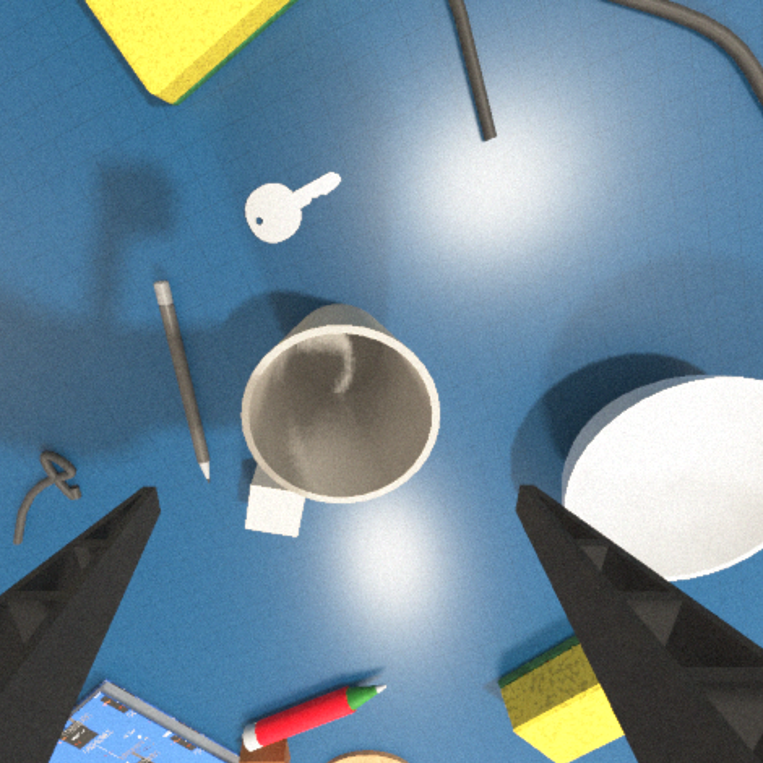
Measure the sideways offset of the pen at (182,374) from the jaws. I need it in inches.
3.4 inches to the left
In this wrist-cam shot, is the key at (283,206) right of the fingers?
no
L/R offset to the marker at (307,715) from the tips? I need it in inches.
0.7 inches to the left
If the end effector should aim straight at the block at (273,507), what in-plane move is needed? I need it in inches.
1.4 inches to the left / 3.6 inches down
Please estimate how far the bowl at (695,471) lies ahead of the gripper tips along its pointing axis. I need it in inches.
around 5.3 inches
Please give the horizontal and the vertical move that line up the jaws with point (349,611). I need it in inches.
0.6 inches to the right / 8.2 inches down
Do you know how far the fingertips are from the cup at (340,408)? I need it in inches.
around 5.0 inches
